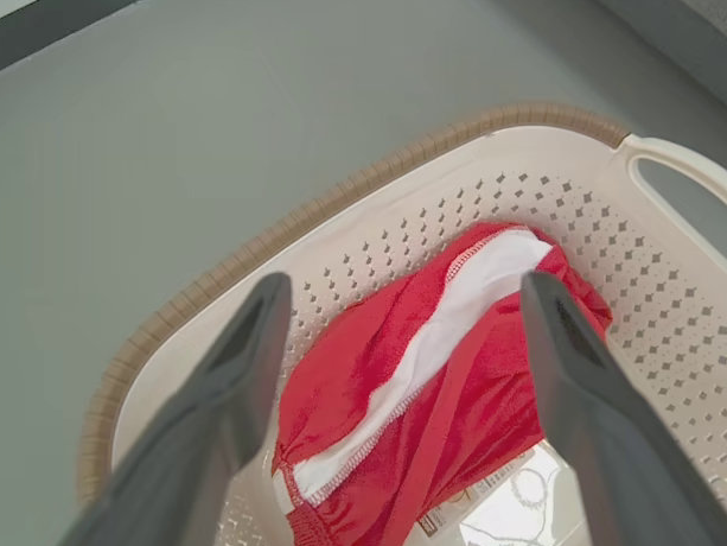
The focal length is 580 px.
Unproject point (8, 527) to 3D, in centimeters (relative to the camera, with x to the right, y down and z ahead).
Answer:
(-21.2, 15.3, 35.1)

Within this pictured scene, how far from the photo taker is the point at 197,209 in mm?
431

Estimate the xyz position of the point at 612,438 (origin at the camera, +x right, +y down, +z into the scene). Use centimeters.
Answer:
(3.5, 2.3, 7.8)

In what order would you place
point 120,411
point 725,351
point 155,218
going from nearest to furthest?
point 120,411, point 725,351, point 155,218

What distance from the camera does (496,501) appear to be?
33.7 cm

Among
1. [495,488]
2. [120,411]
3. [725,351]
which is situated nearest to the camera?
[120,411]

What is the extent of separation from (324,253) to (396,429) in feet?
0.358

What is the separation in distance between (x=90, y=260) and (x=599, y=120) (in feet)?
1.140

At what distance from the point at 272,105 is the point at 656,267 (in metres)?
0.314

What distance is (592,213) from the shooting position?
1.064 ft

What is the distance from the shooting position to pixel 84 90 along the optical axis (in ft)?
1.551

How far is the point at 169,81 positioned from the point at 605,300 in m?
0.378

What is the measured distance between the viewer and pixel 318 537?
0.967 ft

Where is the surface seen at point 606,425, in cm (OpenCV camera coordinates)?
(3.5, 2.2, 8.0)

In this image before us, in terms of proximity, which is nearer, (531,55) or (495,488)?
(495,488)

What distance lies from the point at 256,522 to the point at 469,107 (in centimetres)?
34.1

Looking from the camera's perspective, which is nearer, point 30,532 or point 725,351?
point 725,351

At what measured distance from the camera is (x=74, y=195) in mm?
437

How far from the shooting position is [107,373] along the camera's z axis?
23.7cm

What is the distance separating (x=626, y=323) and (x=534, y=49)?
0.860 ft

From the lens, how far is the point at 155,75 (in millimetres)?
477

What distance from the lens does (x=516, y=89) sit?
1.533 feet

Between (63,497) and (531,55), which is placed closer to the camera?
(63,497)
